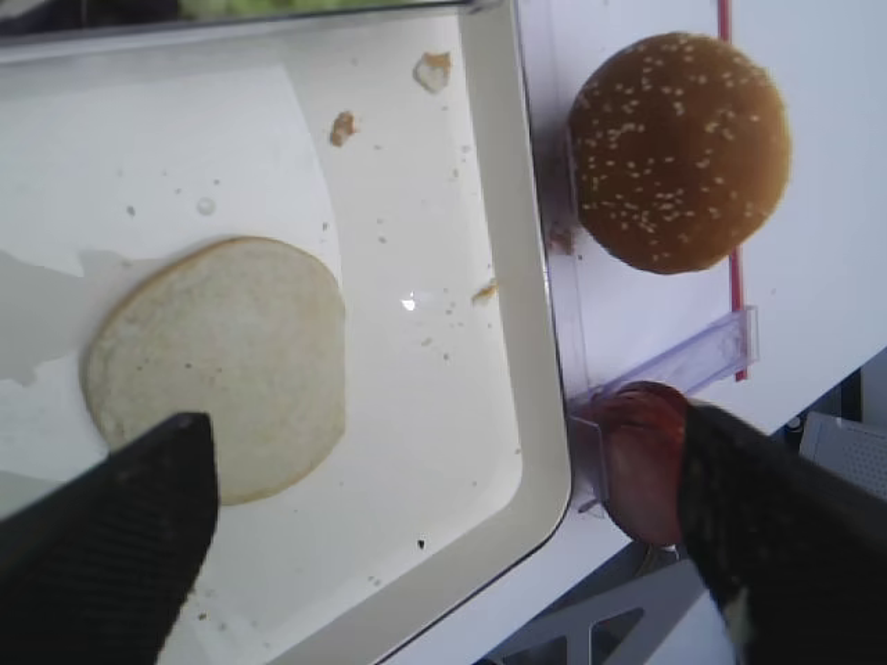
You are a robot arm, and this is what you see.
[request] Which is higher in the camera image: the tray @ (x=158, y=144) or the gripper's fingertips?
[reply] In the camera image, the tray @ (x=158, y=144) appears higher than the gripper's fingertips.
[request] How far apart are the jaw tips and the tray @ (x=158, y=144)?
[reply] About 14.9 centimeters straight-line.
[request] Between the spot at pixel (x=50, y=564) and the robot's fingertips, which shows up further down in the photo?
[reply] The spot at pixel (x=50, y=564) is further down in the photo.
